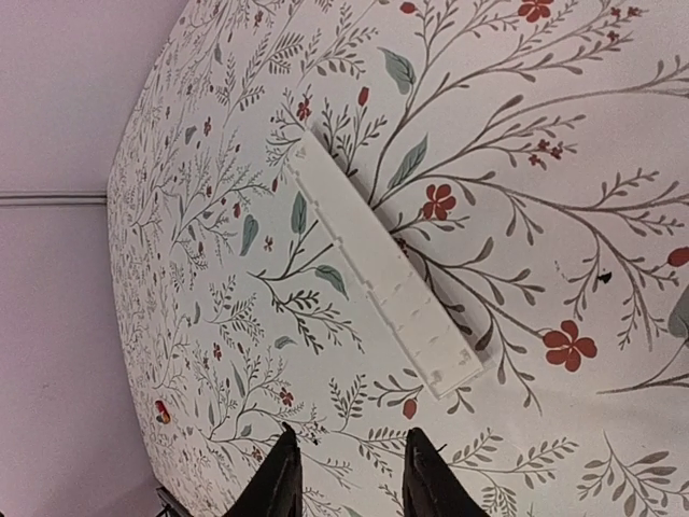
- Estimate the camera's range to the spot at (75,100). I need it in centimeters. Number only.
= 46.6
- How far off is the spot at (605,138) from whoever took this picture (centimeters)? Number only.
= 9.5
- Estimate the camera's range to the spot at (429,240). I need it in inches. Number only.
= 5.9
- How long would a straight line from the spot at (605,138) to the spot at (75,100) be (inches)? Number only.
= 27.3
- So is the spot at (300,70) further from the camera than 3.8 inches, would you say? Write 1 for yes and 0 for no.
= 1
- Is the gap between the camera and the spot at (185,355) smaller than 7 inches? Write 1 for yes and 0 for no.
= 0
